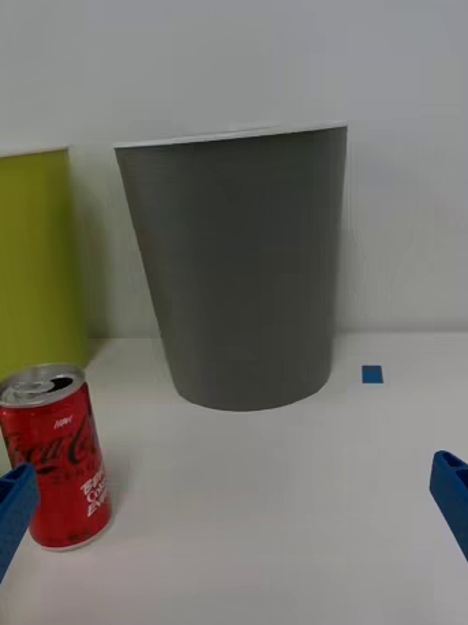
I'm checking: the can seen at x=53, y=457 further than 16 in from the camera?
Answer:
no
camera to point x=390, y=113 distance pls
Answer in a sentence.
Answer:
It's 20.9 in away.
Looking from the camera, how much further away is point x=120, y=74 than point x=64, y=369? Tell me briefly.
Answer:
Looks like 8.7 in.
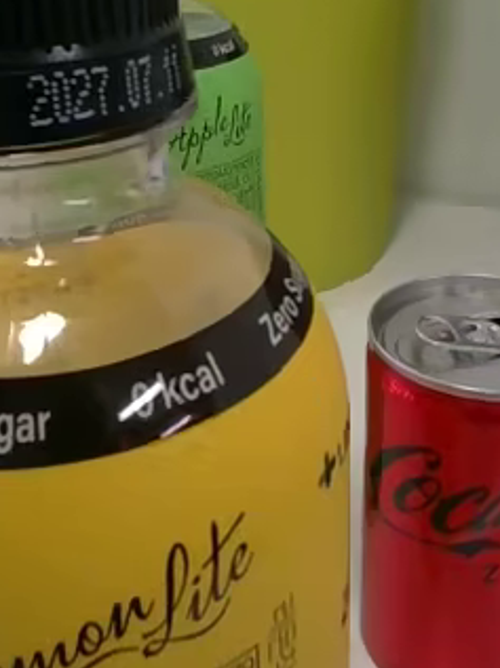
I'm checking: the yellow bottle seen at x=60, y=538 further than 2 in from the camera?
Answer:
yes
camera to point x=399, y=310 distance pls
Answer in a sentence.
Answer:
It's 8.1 in away.
Looking from the camera, how much further away is point x=422, y=283 than point x=136, y=274? Tell me briefly.
Answer:
Looks like 4.4 in.
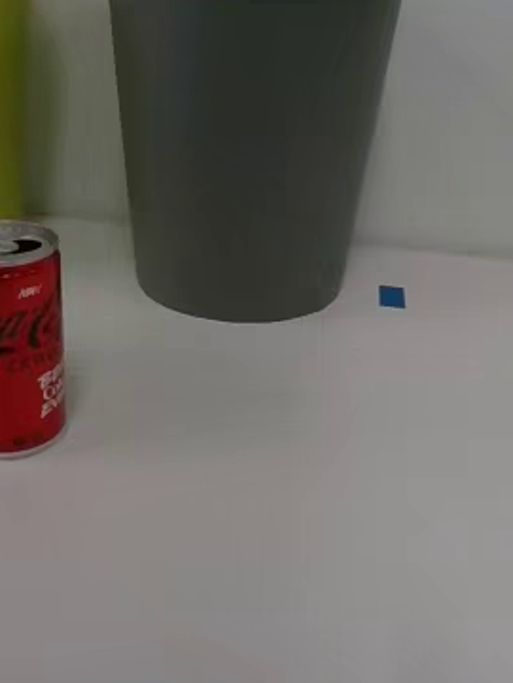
I'm checking: the small red can seen at x=8, y=343 further than 7.7 in from the camera?
Answer:
yes
camera to the gray bin seen at x=254, y=140 distance pls
Answer in a sentence.
Answer:
It's 17.4 in away.
Looking from the camera, how much further away is point x=70, y=192 than point x=131, y=275? Tell me briefly.
Answer:
Looks like 3.7 in.
